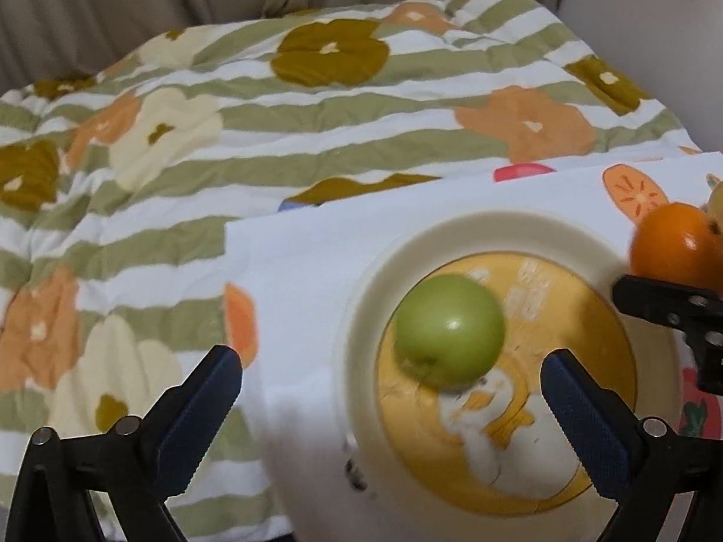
Planning a pinch grasp: is the green apple at pixel <448, 321> narrower than the 7.2 cm finger gap?
(A) Yes
(B) No
Answer:
(A) Yes
What is the depth value of the plate?
(A) 23.8 cm
(B) 15.5 cm
(C) 10.0 cm
Answer:
(B) 15.5 cm
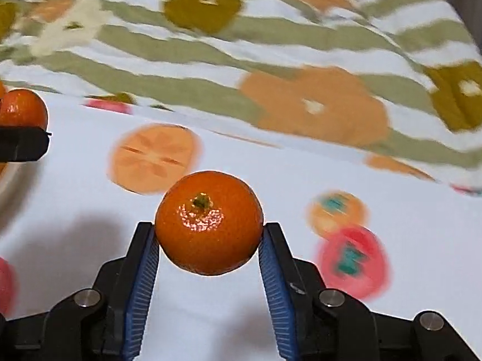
Planning a pinch grasp: is the large glossy orange at pixel <209, 218> narrower than the 2 cm finger gap?
(A) Yes
(B) No
Answer:
(B) No
What is the depth value of the large glossy orange at pixel <209, 218>?
(A) 5.3 cm
(B) 10.8 cm
Answer:
(B) 10.8 cm
